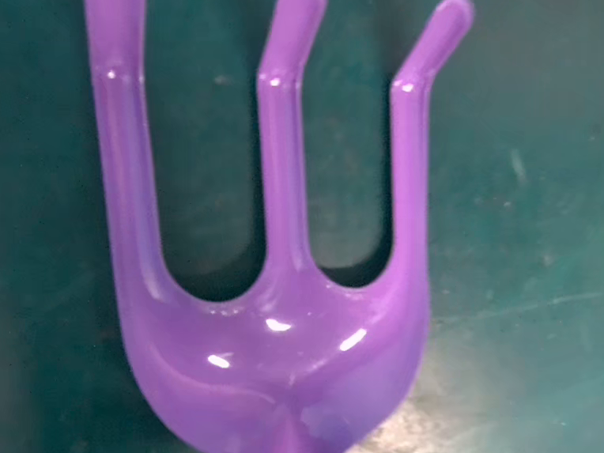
Question: Estimate the camera's range to point 207,298.
A: 8.3 inches
B: 15.3 inches
C: 2.5 inches
D: 4.6 inches
Answer: D

Question: At what distance from the camera does point 119,179 appear?
A: 2.6 inches
B: 4.1 inches
C: 6.5 inches
D: 10.4 inches
Answer: B

Question: Point 545,311 — depth?
A: 5.7 inches
B: 12.1 inches
Answer: A

Question: How far is point 81,293 from where the picture was taken?
A: 6.9 inches
B: 11.3 inches
C: 4.3 inches
Answer: C

Question: Camera-to-point 335,184 range?
A: 9.7 inches
B: 19.4 inches
C: 4.8 inches
D: 2.4 inches
Answer: C

